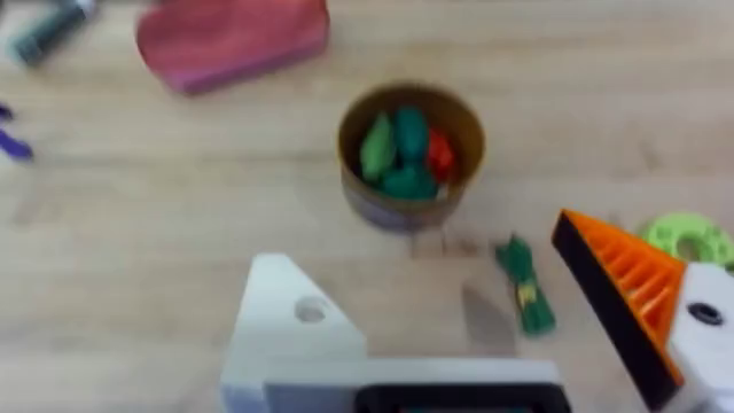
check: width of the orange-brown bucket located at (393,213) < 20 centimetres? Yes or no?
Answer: yes
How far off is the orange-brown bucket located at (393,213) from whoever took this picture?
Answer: about 0.413 metres
